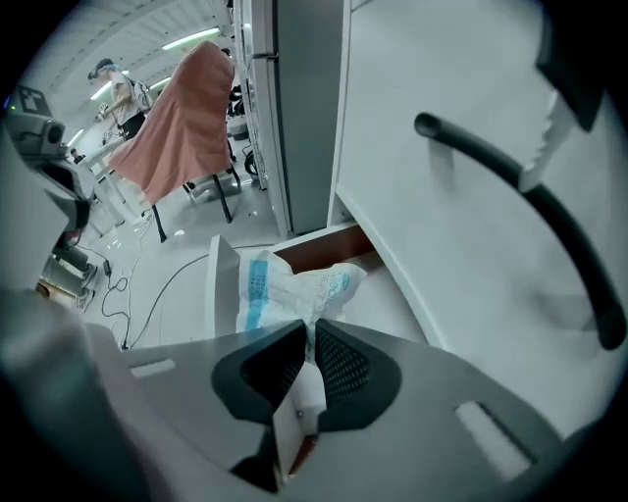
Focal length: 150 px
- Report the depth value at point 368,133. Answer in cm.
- 9.2 cm
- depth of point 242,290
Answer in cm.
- 13.0 cm
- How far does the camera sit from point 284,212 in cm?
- 59.7 cm
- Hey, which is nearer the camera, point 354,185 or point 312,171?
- Point 354,185
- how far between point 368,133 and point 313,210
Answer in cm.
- 56.3 cm
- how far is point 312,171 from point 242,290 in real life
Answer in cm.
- 48.9 cm
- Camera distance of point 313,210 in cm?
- 64.7 cm
